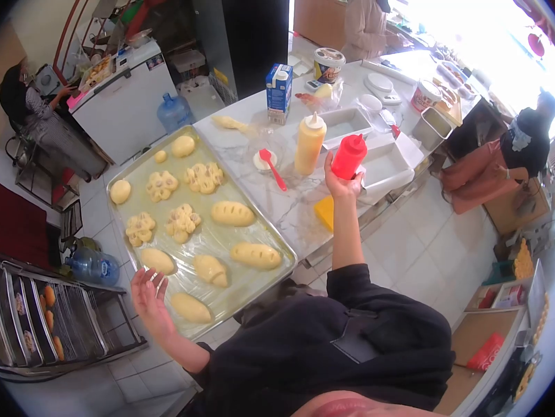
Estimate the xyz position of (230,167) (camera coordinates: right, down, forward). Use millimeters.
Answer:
(-139, -122, 616)

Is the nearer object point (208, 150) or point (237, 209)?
point (237, 209)

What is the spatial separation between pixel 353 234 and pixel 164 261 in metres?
0.470

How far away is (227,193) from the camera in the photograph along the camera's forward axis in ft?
1.970

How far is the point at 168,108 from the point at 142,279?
1.354m

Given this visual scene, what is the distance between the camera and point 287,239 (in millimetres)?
560

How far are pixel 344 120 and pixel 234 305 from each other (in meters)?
0.667

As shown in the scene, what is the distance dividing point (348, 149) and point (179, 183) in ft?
1.591

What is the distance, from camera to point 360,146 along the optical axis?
431mm

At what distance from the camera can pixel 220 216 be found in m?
0.541

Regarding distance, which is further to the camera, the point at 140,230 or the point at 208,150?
the point at 208,150

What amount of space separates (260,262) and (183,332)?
0.963ft

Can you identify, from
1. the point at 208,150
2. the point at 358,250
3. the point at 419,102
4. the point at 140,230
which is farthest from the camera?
the point at 419,102

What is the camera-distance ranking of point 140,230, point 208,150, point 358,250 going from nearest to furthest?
point 358,250 < point 140,230 < point 208,150

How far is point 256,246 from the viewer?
1.671 ft

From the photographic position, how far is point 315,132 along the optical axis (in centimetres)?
45.7

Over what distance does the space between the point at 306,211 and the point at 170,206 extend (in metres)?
0.397

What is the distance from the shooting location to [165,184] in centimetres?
57.1

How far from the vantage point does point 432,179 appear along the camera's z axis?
4.878ft

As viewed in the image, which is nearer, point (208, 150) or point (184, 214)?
point (184, 214)

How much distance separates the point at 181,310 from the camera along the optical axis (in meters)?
0.470

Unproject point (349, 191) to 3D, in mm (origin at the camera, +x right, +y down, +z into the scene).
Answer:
(145, -34, 411)

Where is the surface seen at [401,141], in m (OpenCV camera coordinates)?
(0.392, -0.210, 0.568)
